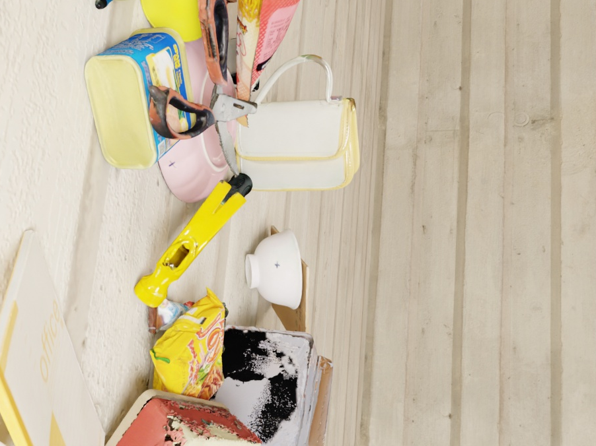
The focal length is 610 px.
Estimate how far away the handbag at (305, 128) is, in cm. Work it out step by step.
Edge pixels: (300, 55), (300, 191)
Actual size ≈ 18.0 cm
Apparent size = 191 − 55 = 136 px
Depth = focal length × actual size ÷ apparent size = 610 × 18.0 ÷ 136 = 80.7 cm
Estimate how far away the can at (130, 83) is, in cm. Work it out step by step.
Edge pixels: (138, 29), (138, 169)
Actual size ≈ 11.9 cm
Apparent size = 169 − 29 = 140 px
Depth = focal length × actual size ÷ apparent size = 610 × 11.9 ÷ 140 = 51.9 cm
